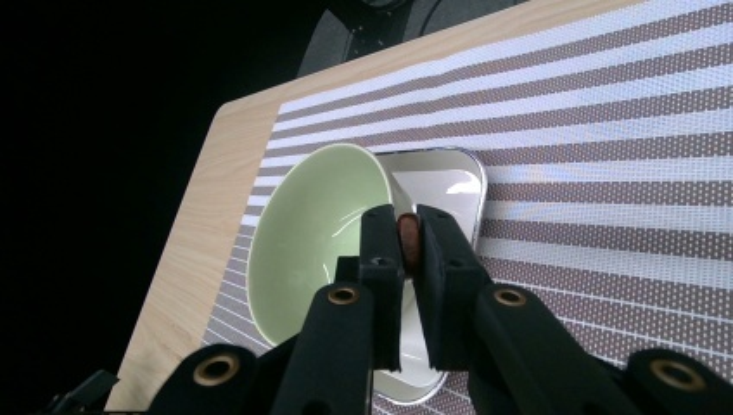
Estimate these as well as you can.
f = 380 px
Question: So how far away from us is the point at <163, 261> in this picture?
Answer: approximately 53.7 cm

Question: Along the viewing direction, how far away is the point at <452, 159>?
Answer: approximately 24.2 cm

Question: Need the closer of the spoon handle at <408, 237> and the bowl at <312, 234> to the camera.
Answer: the spoon handle

Question: How far is the point at <560, 173> from where the picture was taken?
Answer: approximately 20.3 cm

Question: How far back from the lens is the point at <382, 25>?
Answer: approximately 159.3 cm

